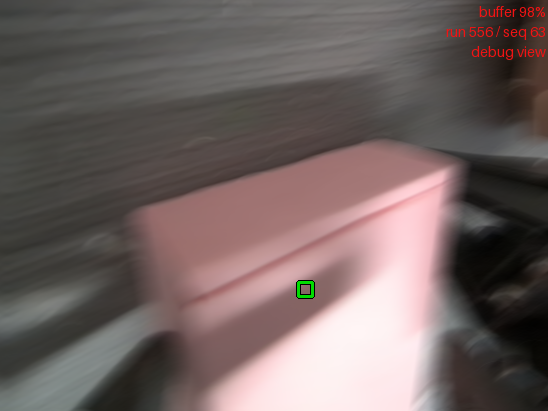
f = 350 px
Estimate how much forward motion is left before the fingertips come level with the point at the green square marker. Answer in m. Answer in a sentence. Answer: Measured along the approach axis, the fingertips are short of the point at the green square marker by 0.006 m.
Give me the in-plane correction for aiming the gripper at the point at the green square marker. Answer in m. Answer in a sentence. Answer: In the wrist camera view, aligning the jaws with the point at the green square marker takes a move of 0.001 m to the right and 0.017 m up.
